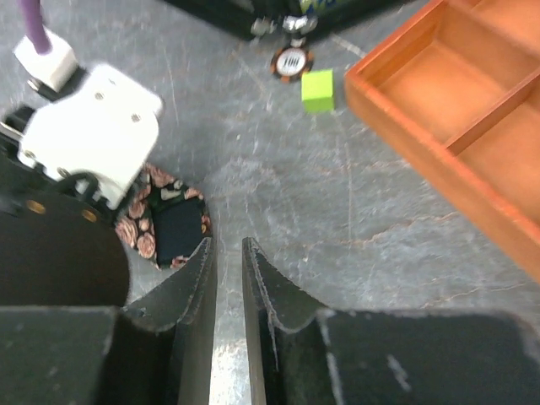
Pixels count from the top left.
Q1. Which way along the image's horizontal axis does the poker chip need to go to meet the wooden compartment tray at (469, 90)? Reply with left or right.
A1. right

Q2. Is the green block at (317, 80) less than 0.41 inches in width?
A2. no

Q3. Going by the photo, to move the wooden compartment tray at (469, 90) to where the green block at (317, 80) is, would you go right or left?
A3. left

